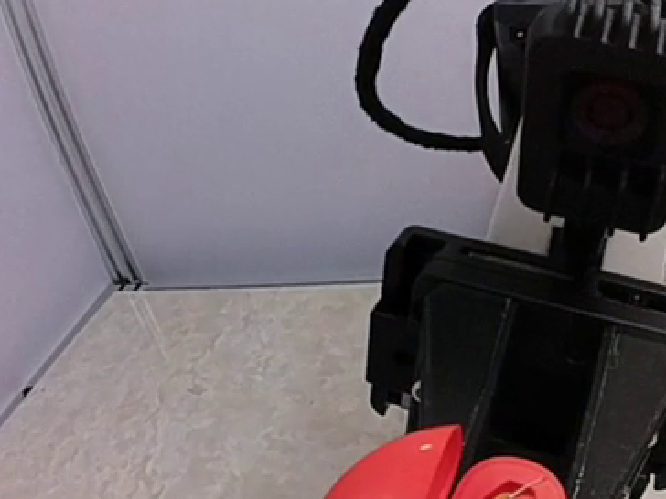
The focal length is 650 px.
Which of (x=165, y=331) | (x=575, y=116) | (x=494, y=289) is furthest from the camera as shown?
(x=165, y=331)

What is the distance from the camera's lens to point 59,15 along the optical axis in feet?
2.446

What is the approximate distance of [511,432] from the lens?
6.26 inches

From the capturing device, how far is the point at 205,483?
1.720 ft

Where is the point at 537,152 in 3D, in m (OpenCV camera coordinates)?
(0.041, -0.019, 0.124)

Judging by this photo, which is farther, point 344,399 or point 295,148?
point 295,148

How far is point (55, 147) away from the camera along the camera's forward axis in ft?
2.708

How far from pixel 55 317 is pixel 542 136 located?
81.2cm

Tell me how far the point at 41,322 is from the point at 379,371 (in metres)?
0.726

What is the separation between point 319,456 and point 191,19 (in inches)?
19.56

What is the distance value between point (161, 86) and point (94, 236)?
0.861 feet

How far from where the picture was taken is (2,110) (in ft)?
2.416

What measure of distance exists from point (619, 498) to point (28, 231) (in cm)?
80.4

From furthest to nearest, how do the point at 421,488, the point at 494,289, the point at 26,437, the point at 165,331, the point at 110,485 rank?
the point at 165,331 > the point at 26,437 > the point at 110,485 > the point at 494,289 > the point at 421,488

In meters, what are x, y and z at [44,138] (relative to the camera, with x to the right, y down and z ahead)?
(-0.391, -0.147, 0.808)

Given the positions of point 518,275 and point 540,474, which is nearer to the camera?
point 540,474

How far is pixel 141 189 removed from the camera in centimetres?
85.8

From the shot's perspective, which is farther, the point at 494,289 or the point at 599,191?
the point at 494,289

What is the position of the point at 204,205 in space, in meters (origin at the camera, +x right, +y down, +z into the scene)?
(-0.170, -0.057, 0.841)

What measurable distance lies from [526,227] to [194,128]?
66.6 centimetres

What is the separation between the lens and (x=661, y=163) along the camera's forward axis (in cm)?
11.4

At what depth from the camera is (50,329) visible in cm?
79.9

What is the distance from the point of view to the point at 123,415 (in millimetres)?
629
